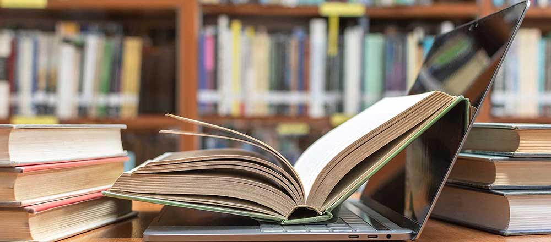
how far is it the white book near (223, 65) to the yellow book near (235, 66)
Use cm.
2.9 centimetres
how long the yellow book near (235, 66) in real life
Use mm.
240 millimetres
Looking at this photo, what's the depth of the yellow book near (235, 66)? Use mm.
1823 millimetres
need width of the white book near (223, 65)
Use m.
0.033 metres
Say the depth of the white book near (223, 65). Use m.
1.821 metres
